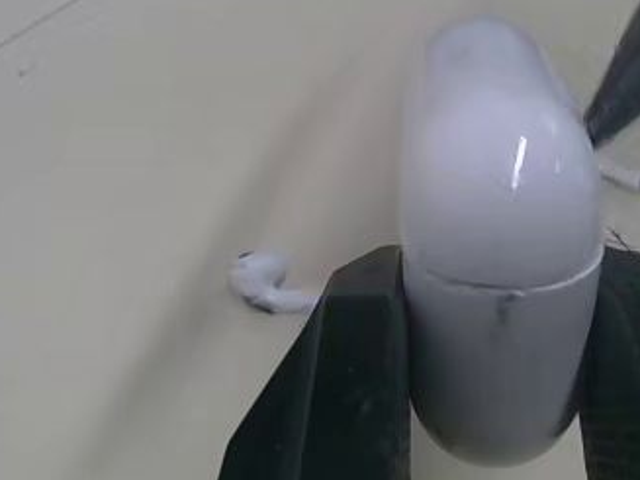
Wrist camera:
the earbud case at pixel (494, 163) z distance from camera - 2.8 inches
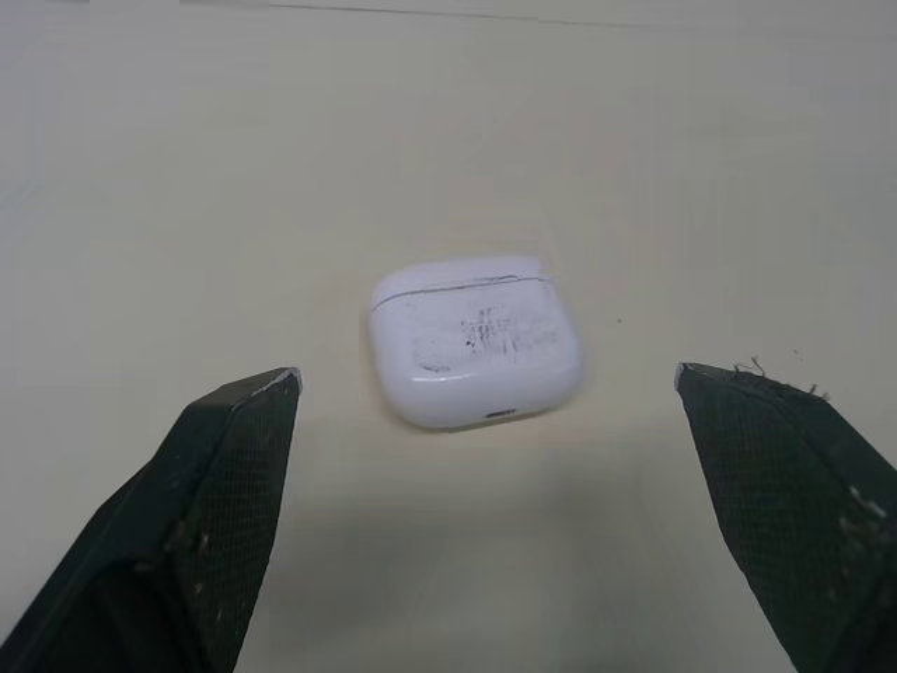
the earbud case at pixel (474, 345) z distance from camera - 4.8 inches
